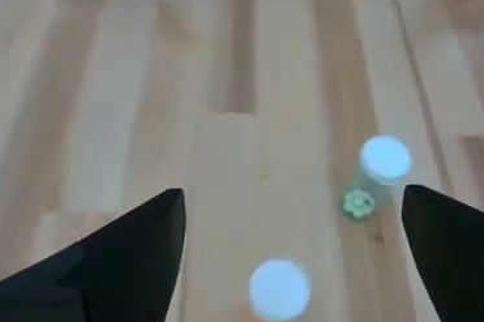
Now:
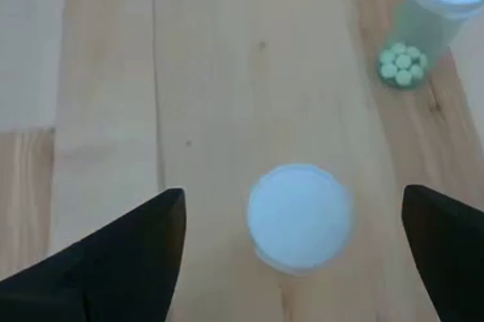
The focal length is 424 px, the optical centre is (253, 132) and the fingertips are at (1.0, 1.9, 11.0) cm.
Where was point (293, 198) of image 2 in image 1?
[278, 277]
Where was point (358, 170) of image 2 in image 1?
[321, 270]
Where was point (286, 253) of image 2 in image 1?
[272, 307]
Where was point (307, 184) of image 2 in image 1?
[287, 271]
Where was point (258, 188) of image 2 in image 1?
[259, 269]
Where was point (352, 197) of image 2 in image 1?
[314, 285]
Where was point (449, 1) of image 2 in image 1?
[381, 175]
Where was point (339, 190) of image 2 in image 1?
[307, 279]
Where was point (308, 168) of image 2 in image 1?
[289, 262]
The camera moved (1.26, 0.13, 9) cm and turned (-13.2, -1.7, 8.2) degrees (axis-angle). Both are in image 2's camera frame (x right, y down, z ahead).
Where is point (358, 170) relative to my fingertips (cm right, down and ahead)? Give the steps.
In image 1: (321, 270)
Lens distortion: small
Corrected for the turn = (321, 270) rotated by (13.2, 1.7, -8.2) degrees = (342, 157)
Parallax in x = 342 − 358 = -16 px
Pixels from centre = 342 − 253 = 89 px
Depth = (focal length × move right − pixels from centre × move ahead) / parallax = (424 × 1.26 − 89 × 9) / (-16) = (534.24 − 801) / (-16) = -266.76 / (-16) = 16.7 cm
Right of the camera = (x − centre x) × depth / focal length = (358 − 253) × 16.7 / 424 = 4.1 cm
Down from the camera = (y − centre y) × depth / focal length = (170 − 132) × 16.7 / 424 = 1.5 cm
From the fingertips = (right, down, depth) − fingertips = (4.1, 1.5, 16.7) − (1.0, 1.9, 11.0) = (3.1, -0.4, 5.7) cm
Between the fingers? no
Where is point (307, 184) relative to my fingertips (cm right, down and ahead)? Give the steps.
In image 1: (287, 271)
Lens distortion: small
Corrected for the turn = (287, 271) rotated by (13.2, 1.7, -8.2) degrees = (310, 163)
Parallax in y = 163 − 184 = -21 px
Pixels from centre = 163 − 132 = 31 px
Depth = (focal length × move down − pixels from centre × move ahead) / parallax = (424 × 0.13 − 31 × 9) / (-21) = (55.12 − 279) / (-21) = -223.88 / (-21) = 10.7 cm
Right of the camera = (x − centre x) × depth / focal length = (307 − 253) × 10.7 / 424 = 1.4 cm
Down from the camera = (y − centre y) × depth / focal length = (184 − 132) × 10.7 / 424 = 1.3 cm
From the fingertips = (right, down, depth) − fingertips = (1.4, 1.3, 10.7) − (1.0, 1.9, 11.0) = (0.4, -0.6, -0.3) cm
Between the fingers? yes
